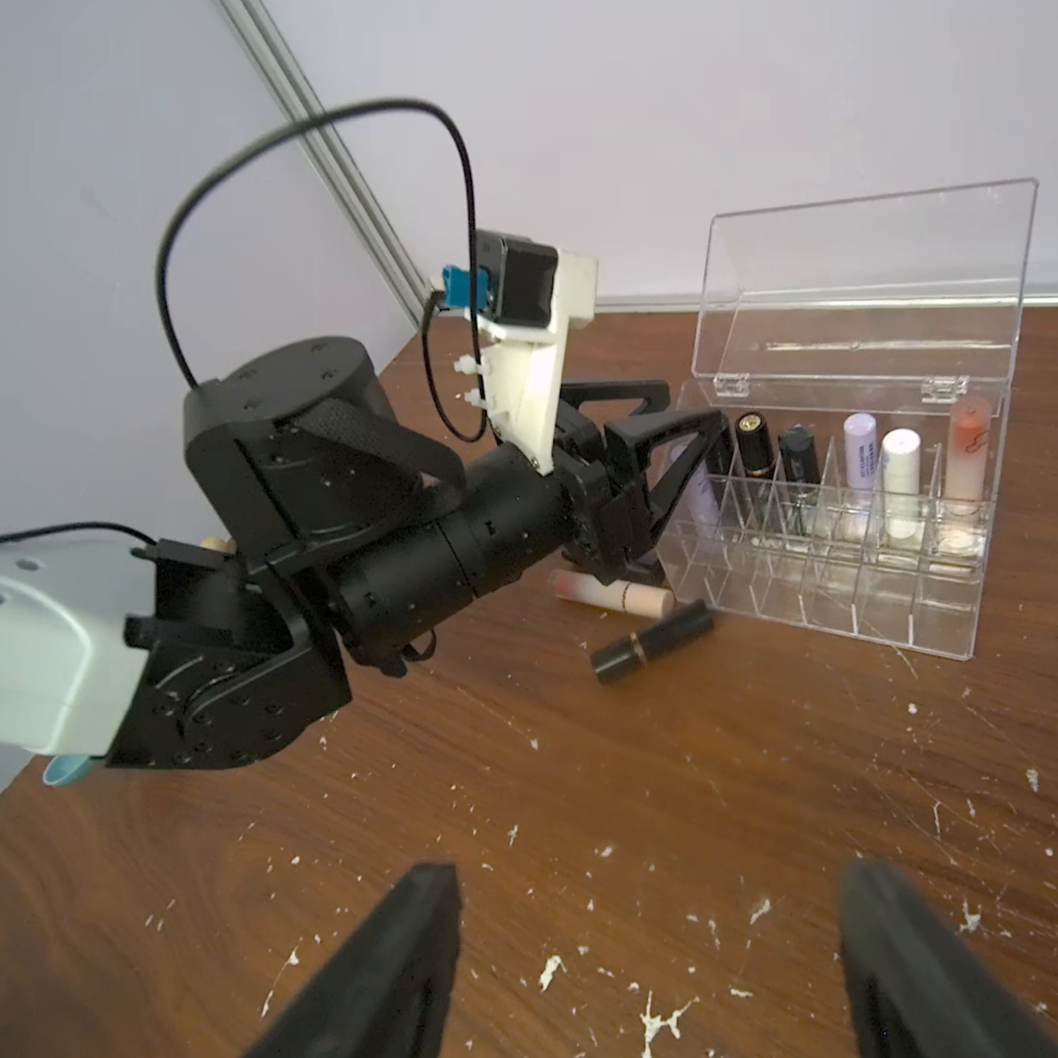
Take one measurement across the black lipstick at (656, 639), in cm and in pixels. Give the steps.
Actual span ~ 8.2 cm
Opposite edges: (594, 674), (711, 609)
Apparent span = sqrt((711 - 594)**2 + (674 - 609)**2) = 134 px
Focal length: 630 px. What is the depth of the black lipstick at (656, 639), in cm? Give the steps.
Depth = focal length * actual span / apparent span = 630 * 8.2 / 134 = 38.6 cm
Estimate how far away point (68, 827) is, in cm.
48.1
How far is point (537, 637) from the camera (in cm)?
44.9
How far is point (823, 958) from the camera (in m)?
0.282
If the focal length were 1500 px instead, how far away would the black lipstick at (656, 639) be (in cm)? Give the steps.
Depth = focal length * actual span / apparent span = 1500 * 8.2 / 134 = 91.8 cm
